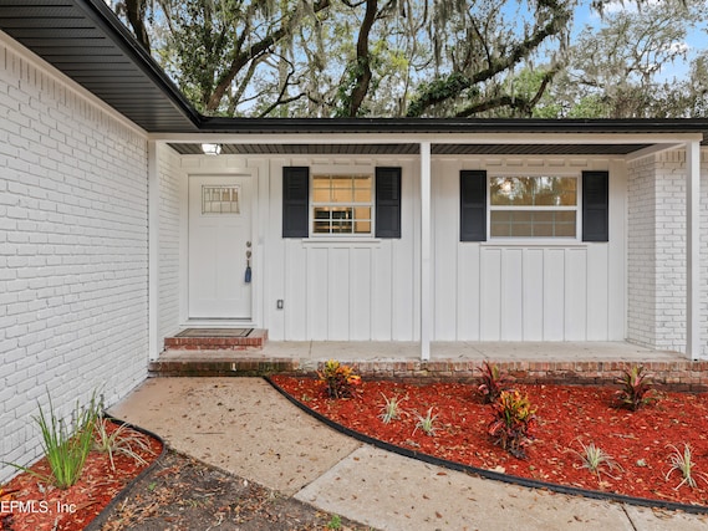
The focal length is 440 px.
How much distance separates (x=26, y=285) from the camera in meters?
2.73

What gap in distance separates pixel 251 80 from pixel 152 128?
6.87m

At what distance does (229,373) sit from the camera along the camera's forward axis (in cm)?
459

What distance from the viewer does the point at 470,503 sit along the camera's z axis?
2.52 meters

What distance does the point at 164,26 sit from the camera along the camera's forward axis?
830 cm

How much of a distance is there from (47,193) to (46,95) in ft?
2.20

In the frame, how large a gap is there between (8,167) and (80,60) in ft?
2.84

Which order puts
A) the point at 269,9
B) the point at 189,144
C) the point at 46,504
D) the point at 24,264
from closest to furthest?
the point at 46,504, the point at 24,264, the point at 189,144, the point at 269,9

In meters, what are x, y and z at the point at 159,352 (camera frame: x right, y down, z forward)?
(-2.15, 0.96, 4.80)

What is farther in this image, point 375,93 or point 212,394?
point 375,93

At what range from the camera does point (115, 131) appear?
3.94 meters

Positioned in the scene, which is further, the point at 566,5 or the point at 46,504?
the point at 566,5

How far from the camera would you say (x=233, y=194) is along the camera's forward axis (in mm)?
5665

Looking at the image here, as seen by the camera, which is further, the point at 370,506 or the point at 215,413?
the point at 215,413

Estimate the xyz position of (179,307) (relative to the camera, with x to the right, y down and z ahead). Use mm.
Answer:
(-2225, 538, 5540)

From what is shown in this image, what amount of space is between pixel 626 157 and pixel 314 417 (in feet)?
16.3

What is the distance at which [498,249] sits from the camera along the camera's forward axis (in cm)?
570

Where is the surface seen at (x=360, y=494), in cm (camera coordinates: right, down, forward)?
(3, 133, 256)

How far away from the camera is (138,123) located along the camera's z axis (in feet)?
14.2

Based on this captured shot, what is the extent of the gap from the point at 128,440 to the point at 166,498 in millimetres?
783

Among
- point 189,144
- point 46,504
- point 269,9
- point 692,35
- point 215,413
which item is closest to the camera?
point 46,504

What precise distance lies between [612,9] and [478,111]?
296cm

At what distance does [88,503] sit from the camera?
2321 millimetres
